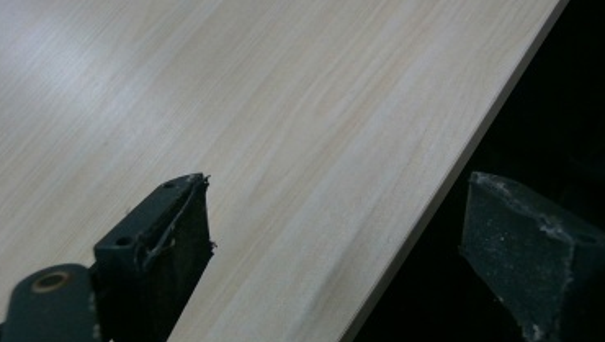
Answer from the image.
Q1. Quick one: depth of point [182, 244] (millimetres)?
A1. 83

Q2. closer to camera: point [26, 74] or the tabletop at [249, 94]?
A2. tabletop at [249, 94]

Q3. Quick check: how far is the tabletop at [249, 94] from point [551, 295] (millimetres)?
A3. 162

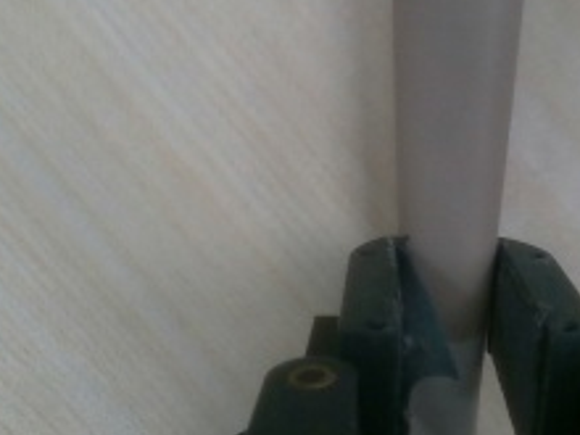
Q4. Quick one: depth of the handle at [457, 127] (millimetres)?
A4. 87

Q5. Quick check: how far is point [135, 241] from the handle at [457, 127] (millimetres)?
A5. 74

